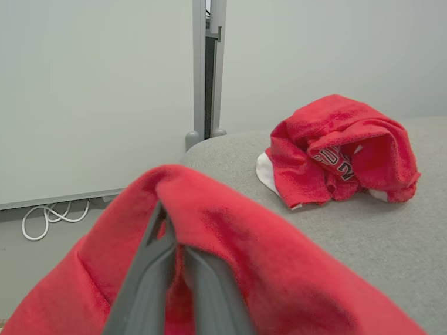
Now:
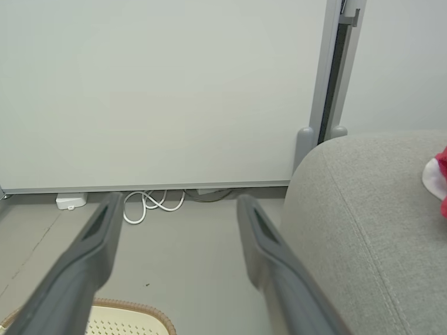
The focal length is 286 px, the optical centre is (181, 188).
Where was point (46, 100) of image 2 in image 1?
out of view
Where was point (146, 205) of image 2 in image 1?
[48, 219]
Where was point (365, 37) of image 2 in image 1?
[229, 50]
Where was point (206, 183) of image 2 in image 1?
[110, 190]
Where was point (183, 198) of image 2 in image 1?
[88, 207]
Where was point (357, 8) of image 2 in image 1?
[219, 26]
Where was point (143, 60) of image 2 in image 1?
[23, 72]
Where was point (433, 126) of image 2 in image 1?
hidden
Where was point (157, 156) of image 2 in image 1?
[53, 168]
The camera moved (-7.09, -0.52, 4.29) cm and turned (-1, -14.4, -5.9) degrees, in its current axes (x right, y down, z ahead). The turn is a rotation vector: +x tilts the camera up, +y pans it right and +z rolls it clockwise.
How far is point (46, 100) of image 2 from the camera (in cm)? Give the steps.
Same point in image 1: out of view, so can't triangulate
Depth by eye ≈ 73.9 cm
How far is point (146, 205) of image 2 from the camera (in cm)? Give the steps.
Same point in image 1: (48, 219)
Lens distortion: small
Without the rotation = (48, 219) rotated by (1, 14.4, 5.9) degrees = (126, 203)
Shift in x = 126 - 146 = -20 px
Pixels from centre = 126 - 181 = -55 px
Depth = (focal length × move right - pixels from centre × move ahead) / shift = (286 × (-7.09) - (-55) × 4.29) / (-20) = (-2027.74 - (-235.95)) / (-20) = -1791.79 / (-20) = 89.6 cm
